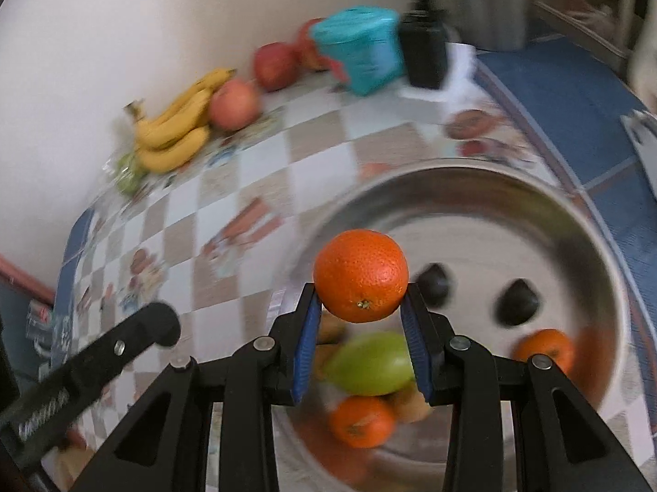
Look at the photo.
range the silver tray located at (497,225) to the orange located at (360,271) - 12.9cm.
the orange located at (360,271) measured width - 3.7cm.
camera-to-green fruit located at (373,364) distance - 13.8cm.
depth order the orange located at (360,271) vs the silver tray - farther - The silver tray.
